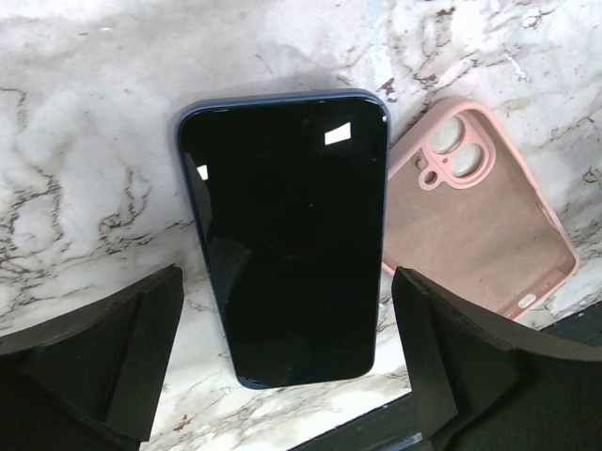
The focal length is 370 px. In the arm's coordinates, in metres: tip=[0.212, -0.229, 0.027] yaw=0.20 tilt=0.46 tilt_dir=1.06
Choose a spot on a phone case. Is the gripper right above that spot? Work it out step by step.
Phone case: at (471, 223)
Spot straight below the gripper: (285, 273)
Gap right in the image ≈ 0.100 m
Gap up in the image ≈ 0.000 m
Image right, in the arm's axes = (cos(yaw), sin(yaw)) = (cos(0.20), sin(0.20)) = (0.980, 0.199)
Image up, in the arm's axes = (-sin(yaw), cos(yaw)) = (-0.199, 0.980)
Move = gap right × image right + gap up × image up = 0.100 × (0.980, 0.199) + 0.000 × (-0.199, 0.980) = (0.098, 0.020) m
Goal = tip + move = (0.212, -0.229) + (0.098, 0.020) = (0.310, -0.209) m
Length of the move = √(0.098² + 0.020²) = 0.100 m
Lined up (within 0.02 m)? 0.100 ≥ 0.02, so no
